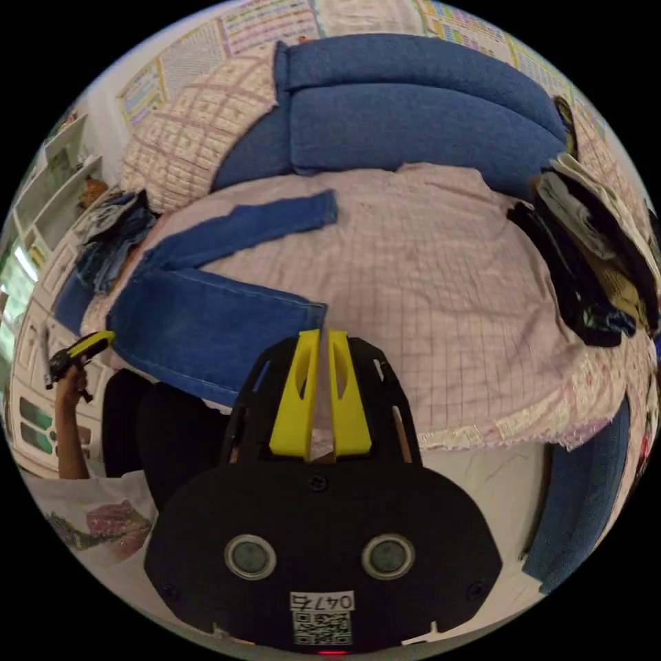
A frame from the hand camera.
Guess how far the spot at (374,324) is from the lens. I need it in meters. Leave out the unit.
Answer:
0.32
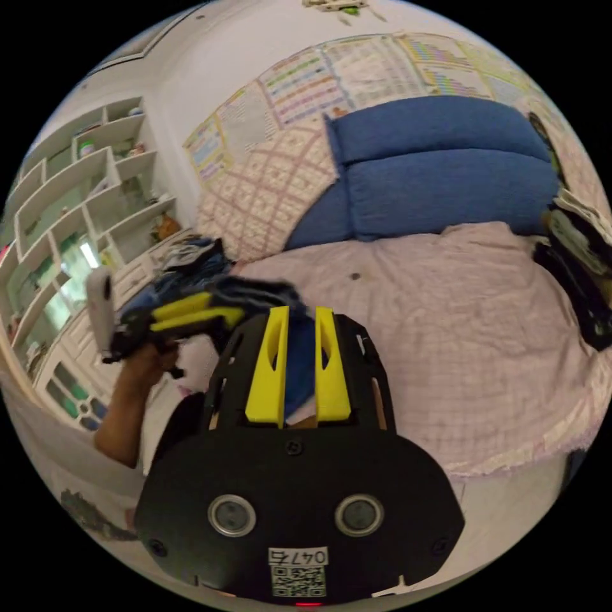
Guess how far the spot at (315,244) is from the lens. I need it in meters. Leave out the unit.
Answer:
0.99
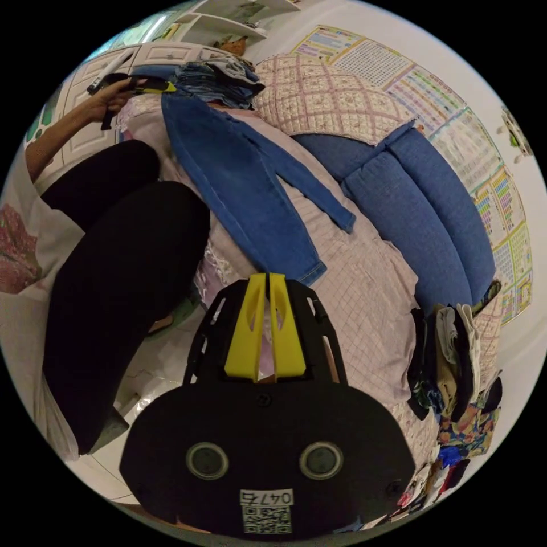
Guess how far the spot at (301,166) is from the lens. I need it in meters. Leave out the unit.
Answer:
0.59
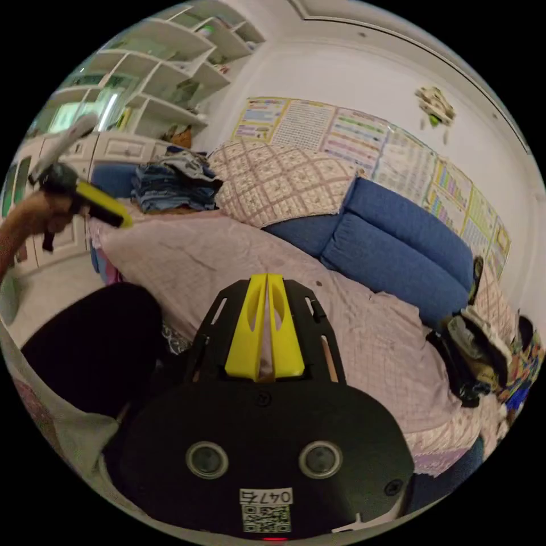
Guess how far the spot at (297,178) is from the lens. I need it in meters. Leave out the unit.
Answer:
1.00
